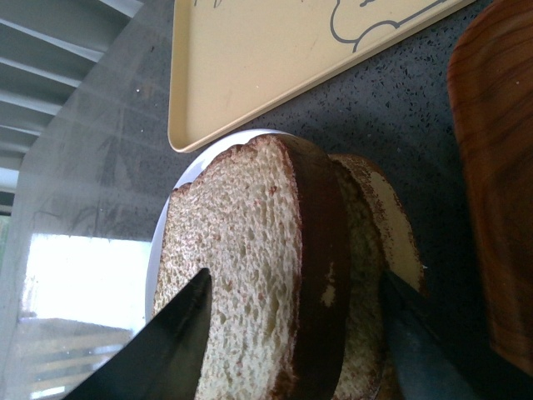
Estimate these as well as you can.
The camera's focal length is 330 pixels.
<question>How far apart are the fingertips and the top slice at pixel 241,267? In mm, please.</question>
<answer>23 millimeters</answer>
